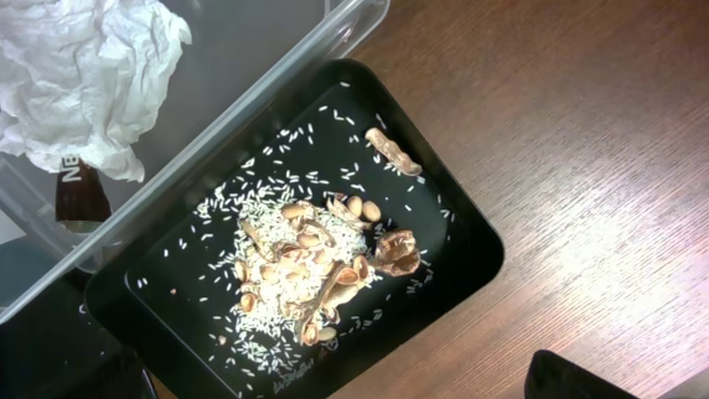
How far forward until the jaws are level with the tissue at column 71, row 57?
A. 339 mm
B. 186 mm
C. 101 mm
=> B
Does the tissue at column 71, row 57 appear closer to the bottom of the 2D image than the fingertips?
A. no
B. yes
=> A
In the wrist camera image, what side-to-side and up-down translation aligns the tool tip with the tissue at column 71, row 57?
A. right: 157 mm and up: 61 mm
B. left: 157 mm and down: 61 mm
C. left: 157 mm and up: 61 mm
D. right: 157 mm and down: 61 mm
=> C
